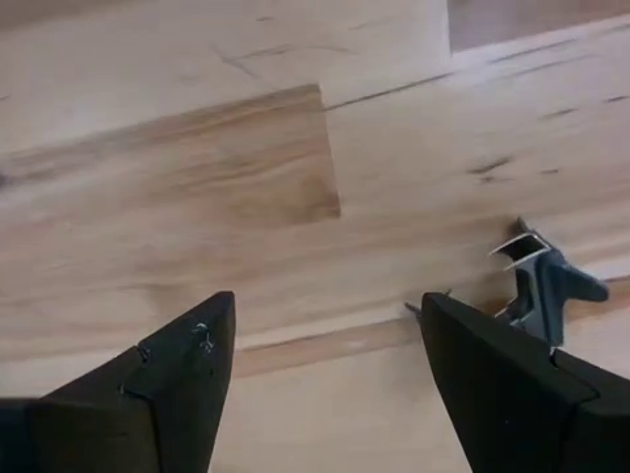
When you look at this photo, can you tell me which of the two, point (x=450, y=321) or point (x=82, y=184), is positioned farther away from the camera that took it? point (x=82, y=184)
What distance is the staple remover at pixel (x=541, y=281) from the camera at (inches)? 5.4 in
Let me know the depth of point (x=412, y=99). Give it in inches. 5.3 in
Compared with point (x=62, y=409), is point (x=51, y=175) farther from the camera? yes
